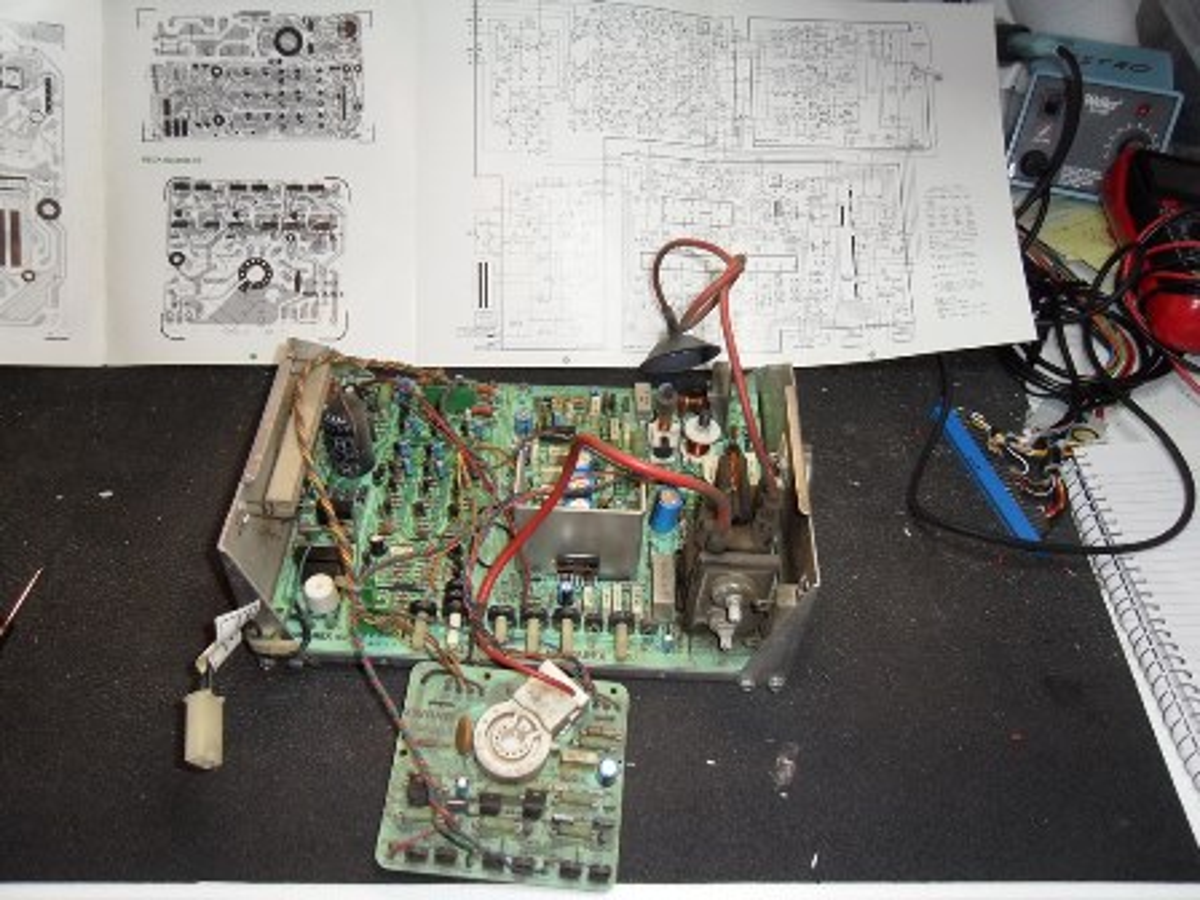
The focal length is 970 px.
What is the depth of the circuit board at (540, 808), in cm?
49.1
